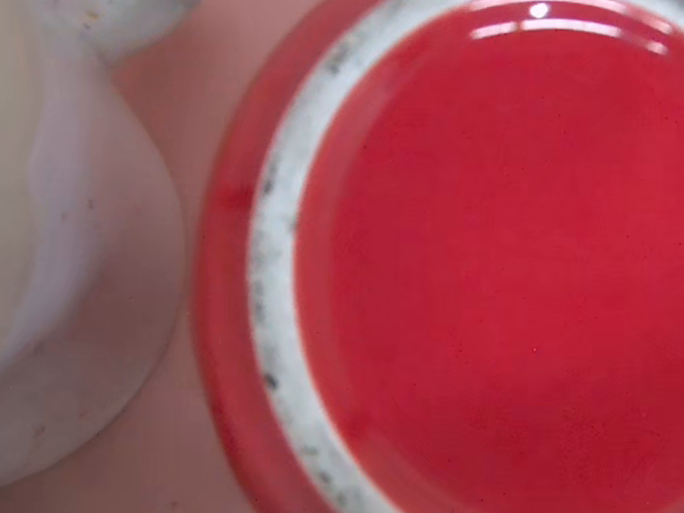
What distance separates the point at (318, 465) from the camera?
~63 millimeters
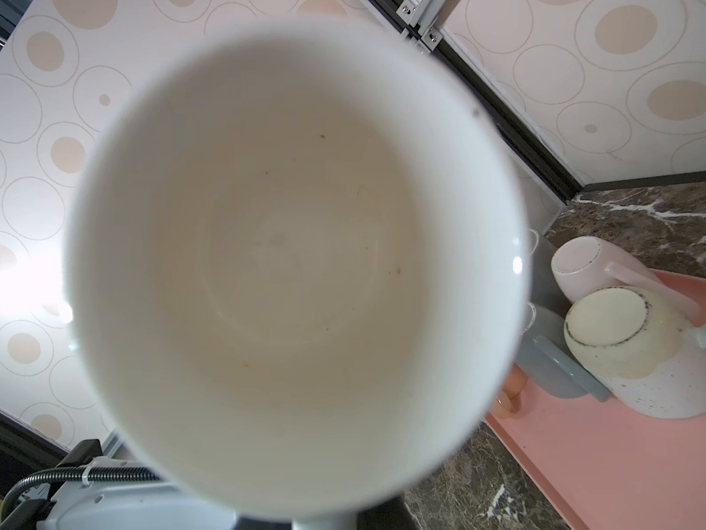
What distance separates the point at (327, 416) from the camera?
~70 millimeters
